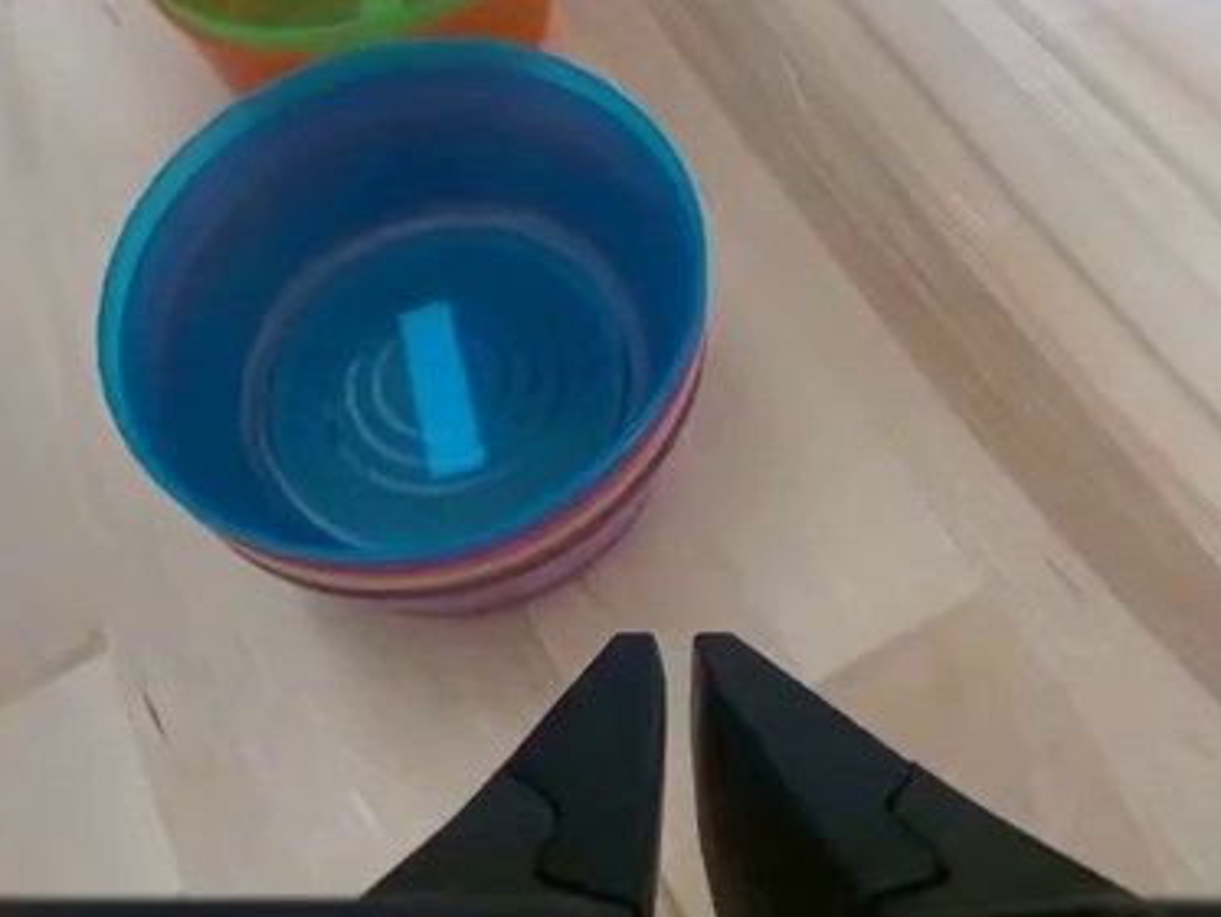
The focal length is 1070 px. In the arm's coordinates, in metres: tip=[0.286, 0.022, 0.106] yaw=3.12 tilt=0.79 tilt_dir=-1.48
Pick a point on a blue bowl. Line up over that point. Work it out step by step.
Blue bowl: pixel (404, 302)
Spot straight below the gripper: (705, 825)
Error right in the image ≈ -0.065 m
Error up in the image ≈ 0.114 m
Image right, in the arm's axes = (cos(yaw), sin(yaw)) = (cos(3.12), sin(3.12)) = (-1.000, 0.022)
Image up, in the arm's axes = (-sin(yaw), cos(yaw)) = (-0.022, -1.000)
Move = error right × image right + error up × image up = -0.065 × (-1.000, 0.022) + 0.114 × (-0.022, -1.000) = (0.062, -0.115) m
Goal = tip + move = (0.286, 0.022) + (0.062, -0.115) = (0.348, -0.093) m
Distance to move = √(0.062² + (-0.115)²) = 0.131 m
Lined up already (within 0.02 m)? 0.131 ≥ 0.02, so no
